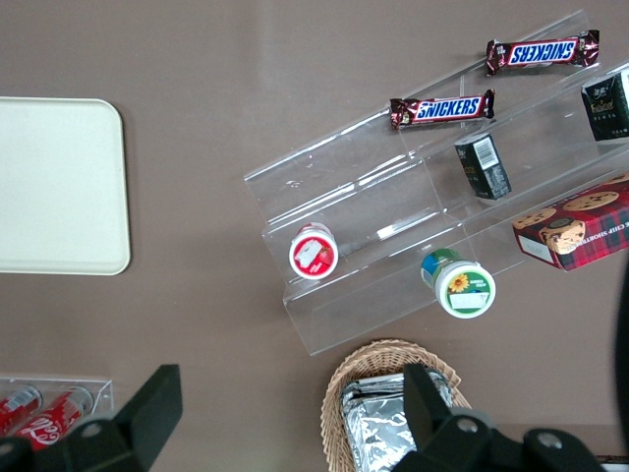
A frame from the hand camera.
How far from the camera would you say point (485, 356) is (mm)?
Approx. 617 mm.

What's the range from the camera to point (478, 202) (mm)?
Approx. 563 mm.

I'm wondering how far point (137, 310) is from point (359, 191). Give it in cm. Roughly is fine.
Approx. 39 cm.

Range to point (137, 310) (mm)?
Approx. 610 mm.

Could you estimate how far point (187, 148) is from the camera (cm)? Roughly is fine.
Approx. 56 cm.

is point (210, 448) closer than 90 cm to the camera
Yes.

